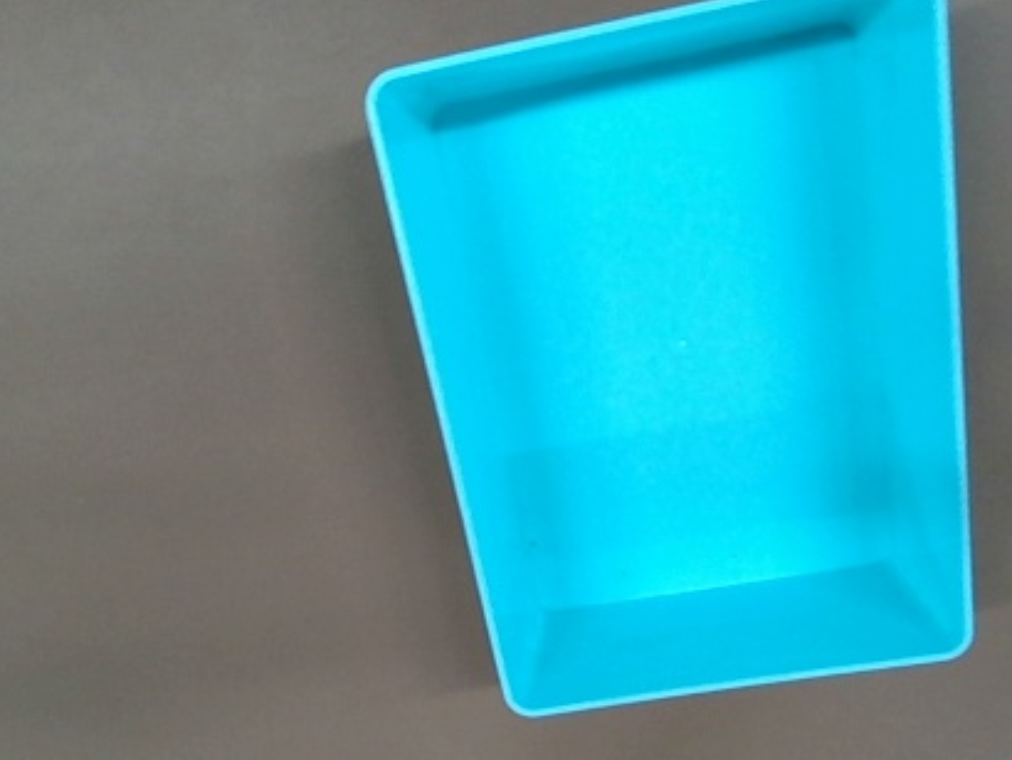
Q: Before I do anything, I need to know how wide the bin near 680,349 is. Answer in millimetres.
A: 244 millimetres
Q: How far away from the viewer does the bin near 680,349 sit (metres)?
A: 0.534 metres
